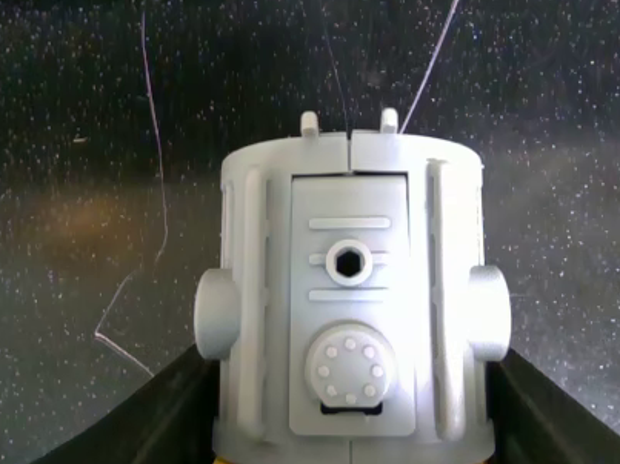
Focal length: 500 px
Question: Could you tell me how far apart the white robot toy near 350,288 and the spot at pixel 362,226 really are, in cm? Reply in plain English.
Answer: distance from the white robot toy near 350,288 to the spot at pixel 362,226 is roughly 1.0 centimeters

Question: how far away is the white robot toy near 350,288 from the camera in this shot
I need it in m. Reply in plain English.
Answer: The white robot toy near 350,288 is at a depth of 0.077 meters.

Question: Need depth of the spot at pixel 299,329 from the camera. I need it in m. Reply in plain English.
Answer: Seen from the camera, the spot at pixel 299,329 lies at a depth of 0.076 meters.

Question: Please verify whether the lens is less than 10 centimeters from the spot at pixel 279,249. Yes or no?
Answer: Yes

